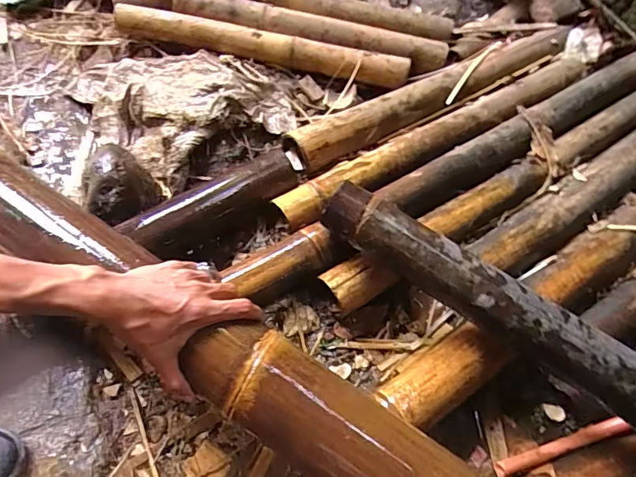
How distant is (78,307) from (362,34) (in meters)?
0.744

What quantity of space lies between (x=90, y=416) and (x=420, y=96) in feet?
2.379

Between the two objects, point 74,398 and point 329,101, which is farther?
point 329,101

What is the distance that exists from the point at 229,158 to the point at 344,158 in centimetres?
19.3

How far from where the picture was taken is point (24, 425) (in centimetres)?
52.8

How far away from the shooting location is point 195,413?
593 millimetres

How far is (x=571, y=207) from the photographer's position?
749 millimetres

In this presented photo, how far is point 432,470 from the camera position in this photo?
0.409 m

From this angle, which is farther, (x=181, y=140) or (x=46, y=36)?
(x=46, y=36)

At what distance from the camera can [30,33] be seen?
939mm

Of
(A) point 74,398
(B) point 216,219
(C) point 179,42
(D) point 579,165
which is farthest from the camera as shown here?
(C) point 179,42

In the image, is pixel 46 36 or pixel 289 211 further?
pixel 46 36

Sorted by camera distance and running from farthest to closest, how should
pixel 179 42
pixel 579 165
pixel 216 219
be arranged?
pixel 179 42 → pixel 579 165 → pixel 216 219

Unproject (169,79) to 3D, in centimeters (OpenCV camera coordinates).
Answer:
(-26.7, -28.4, 80.8)

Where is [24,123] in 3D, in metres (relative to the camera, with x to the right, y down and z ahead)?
(-0.553, -0.217, 0.824)

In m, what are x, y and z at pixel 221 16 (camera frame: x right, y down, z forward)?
(-0.190, -0.431, 0.892)

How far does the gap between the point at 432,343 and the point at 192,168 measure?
18.23 inches

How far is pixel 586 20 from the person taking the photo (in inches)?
37.81

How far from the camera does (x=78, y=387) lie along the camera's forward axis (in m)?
0.568

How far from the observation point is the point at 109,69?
0.860 metres

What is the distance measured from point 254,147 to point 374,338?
0.375 meters

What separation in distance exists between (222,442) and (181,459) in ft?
0.184

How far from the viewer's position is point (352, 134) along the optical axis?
0.766 metres
